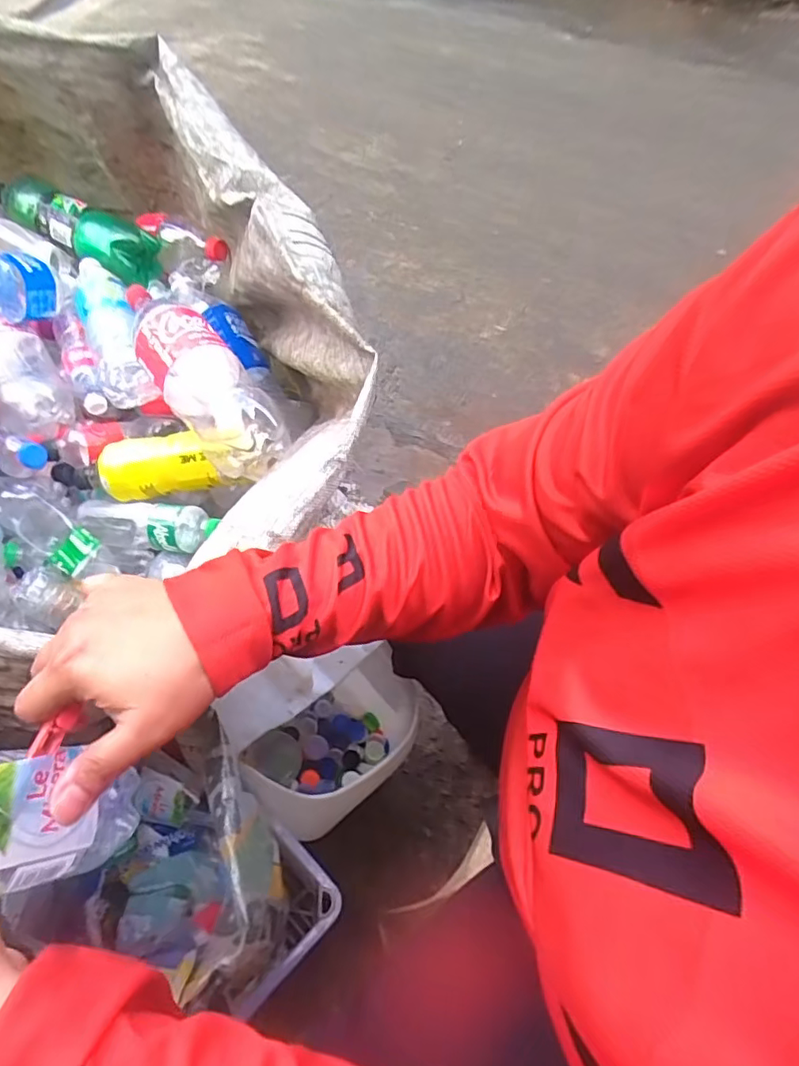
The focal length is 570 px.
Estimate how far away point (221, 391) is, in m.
0.641
